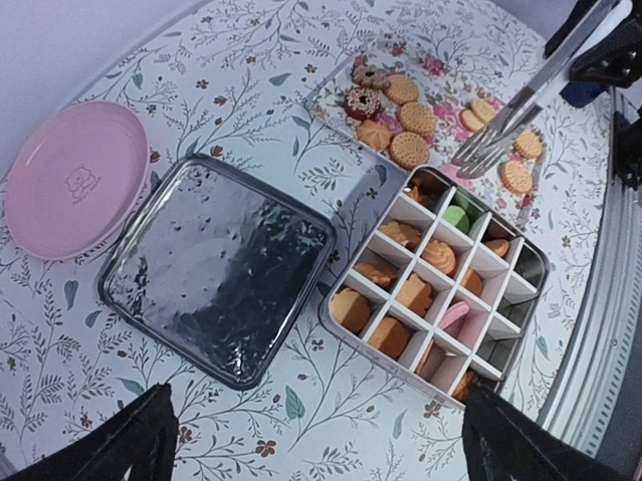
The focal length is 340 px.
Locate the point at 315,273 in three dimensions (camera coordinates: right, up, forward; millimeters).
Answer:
(-5, -31, 324)

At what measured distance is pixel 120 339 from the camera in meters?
0.282

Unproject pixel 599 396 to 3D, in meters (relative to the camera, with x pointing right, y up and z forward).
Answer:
(0.367, -0.207, 0.316)

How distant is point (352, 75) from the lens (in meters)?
0.409

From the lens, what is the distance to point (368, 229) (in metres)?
0.349

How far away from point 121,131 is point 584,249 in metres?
0.617

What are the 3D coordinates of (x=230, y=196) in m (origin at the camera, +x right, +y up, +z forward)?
(-0.092, 0.045, 0.338)

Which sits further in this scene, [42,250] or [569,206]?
[569,206]

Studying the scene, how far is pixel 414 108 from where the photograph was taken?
0.391 meters

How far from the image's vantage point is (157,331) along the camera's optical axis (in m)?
0.288

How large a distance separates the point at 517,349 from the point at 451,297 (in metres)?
0.086

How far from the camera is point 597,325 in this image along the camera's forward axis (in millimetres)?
348

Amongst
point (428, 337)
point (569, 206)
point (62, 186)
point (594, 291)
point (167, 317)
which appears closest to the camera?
point (428, 337)

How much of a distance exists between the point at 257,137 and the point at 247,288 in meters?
0.170

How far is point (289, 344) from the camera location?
30.4 centimetres

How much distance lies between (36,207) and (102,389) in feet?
0.719

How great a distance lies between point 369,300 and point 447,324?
0.080 meters

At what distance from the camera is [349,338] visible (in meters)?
0.281

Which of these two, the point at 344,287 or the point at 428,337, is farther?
the point at 344,287

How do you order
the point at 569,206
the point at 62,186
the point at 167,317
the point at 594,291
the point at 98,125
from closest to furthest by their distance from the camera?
the point at 167,317 → the point at 62,186 → the point at 98,125 → the point at 594,291 → the point at 569,206

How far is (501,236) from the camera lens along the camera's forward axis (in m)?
0.332

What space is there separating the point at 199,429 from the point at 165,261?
0.163 metres

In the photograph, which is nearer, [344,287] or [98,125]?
[344,287]
